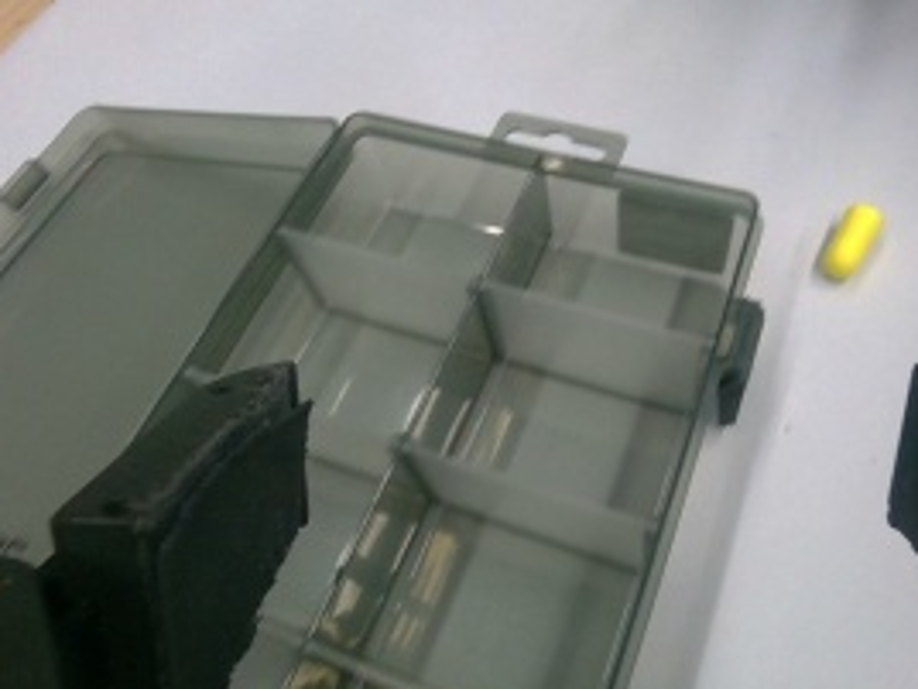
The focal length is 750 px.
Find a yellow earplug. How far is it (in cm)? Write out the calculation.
Location: (854, 238)
Edge pixels: (832, 280), (869, 206)
Span in pixels = sqrt((869 - 832)^2 + (280 - 206)^2) = 83 px
Physical span ≈ 2.7 cm
Depth = focal length * physical span / span in pixels = 750 * 2.7 / 83 = 24.4 cm
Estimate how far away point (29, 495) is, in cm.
22.6
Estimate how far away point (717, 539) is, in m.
0.203
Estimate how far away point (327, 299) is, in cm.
24.3
